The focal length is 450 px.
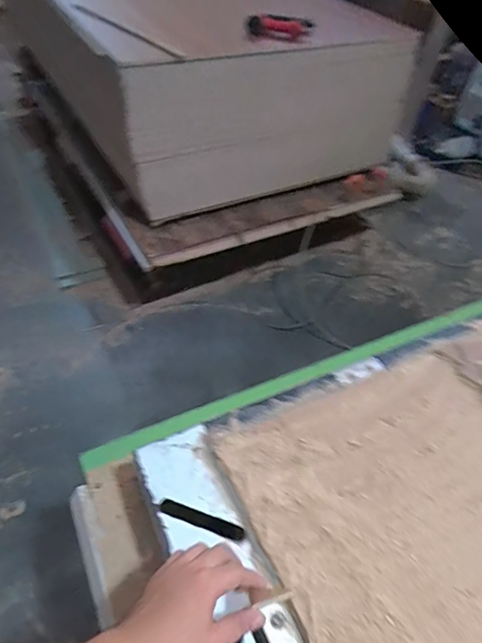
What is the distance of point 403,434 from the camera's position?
699 mm

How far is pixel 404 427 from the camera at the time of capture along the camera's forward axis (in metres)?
0.711

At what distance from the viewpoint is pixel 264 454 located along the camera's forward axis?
2.203ft

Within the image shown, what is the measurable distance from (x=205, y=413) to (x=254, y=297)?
1.383m

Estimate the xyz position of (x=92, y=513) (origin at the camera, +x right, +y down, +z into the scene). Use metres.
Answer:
(-0.247, 0.318, 0.739)

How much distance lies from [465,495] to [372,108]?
5.816 ft

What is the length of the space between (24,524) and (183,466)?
41.72 inches

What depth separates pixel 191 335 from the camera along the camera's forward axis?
207.8 centimetres

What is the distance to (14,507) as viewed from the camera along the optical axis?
4.725 feet

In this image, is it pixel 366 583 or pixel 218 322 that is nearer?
pixel 366 583

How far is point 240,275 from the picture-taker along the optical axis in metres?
2.199

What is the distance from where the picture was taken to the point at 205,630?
43.8 cm

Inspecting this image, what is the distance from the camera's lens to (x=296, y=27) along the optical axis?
5.272ft

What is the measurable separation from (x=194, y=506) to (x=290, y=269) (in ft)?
5.436

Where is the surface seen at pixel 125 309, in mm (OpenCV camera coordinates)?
(-538, -57, 2070)

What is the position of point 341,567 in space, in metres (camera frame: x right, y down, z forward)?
(0.131, 0.319, 0.577)

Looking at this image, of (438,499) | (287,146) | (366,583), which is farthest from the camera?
(287,146)

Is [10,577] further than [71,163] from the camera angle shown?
No

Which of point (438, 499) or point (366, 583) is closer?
point (366, 583)

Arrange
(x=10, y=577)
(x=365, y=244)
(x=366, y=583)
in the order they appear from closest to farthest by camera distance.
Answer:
(x=366, y=583), (x=10, y=577), (x=365, y=244)

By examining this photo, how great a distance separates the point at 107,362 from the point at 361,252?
138.8 centimetres

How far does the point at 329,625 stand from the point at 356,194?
1867 mm

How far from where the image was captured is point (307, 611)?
544 mm
